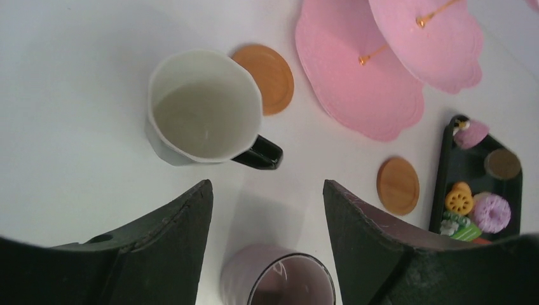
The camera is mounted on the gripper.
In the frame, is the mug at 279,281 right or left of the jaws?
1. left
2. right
2.
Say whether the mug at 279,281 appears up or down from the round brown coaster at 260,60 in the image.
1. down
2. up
1.
